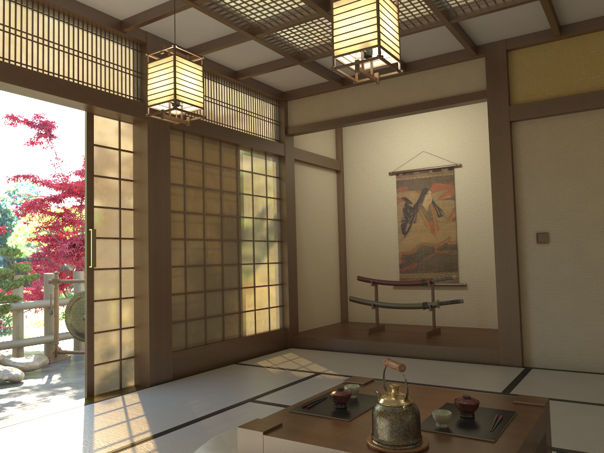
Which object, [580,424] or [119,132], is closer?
[580,424]

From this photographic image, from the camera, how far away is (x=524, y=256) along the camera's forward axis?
187 inches

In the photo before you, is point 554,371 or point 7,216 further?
point 7,216

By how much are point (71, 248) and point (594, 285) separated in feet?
21.8

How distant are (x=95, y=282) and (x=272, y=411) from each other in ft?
5.82

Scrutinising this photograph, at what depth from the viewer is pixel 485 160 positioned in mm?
6291

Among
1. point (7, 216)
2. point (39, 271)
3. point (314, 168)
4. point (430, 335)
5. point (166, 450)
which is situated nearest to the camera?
point (166, 450)

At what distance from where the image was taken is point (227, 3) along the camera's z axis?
395 centimetres

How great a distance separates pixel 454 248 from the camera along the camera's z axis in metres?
6.43

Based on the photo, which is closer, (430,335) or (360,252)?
(430,335)

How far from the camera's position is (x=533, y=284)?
4.70 metres

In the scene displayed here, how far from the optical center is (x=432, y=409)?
2280mm

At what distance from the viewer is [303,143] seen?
6.64 m

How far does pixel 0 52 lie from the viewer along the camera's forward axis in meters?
3.52

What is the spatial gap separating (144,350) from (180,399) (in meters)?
0.69

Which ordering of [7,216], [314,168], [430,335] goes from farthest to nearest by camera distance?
[7,216], [314,168], [430,335]

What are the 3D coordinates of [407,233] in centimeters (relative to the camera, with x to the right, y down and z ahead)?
(137, 10, 678)

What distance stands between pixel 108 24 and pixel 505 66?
3.48 metres

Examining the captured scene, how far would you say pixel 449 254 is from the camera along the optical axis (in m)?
6.47

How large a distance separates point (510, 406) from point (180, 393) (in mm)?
2582

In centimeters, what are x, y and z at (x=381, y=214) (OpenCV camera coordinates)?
(107, -16, 700)

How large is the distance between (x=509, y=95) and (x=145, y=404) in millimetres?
4076

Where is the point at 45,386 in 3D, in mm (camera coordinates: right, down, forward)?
(-2389, 1487, 4875)
